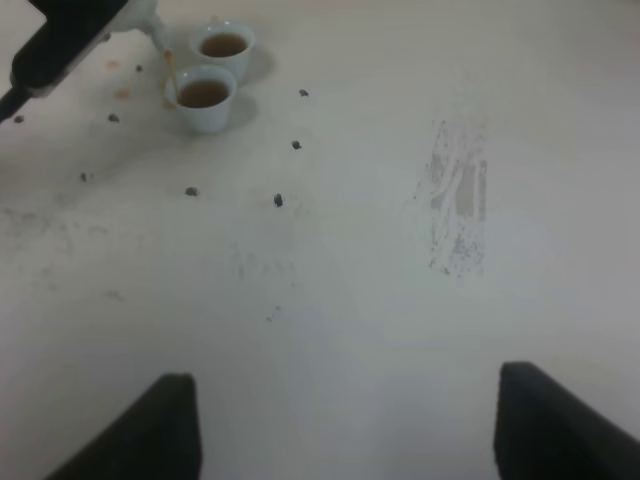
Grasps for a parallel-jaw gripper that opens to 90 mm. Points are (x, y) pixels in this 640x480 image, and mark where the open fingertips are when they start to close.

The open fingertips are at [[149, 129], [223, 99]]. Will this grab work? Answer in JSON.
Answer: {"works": false, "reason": "finger_hits_object"}

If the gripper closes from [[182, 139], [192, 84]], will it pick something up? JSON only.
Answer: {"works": true}

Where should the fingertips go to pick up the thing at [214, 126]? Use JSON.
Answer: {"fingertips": [[160, 118], [250, 103]]}

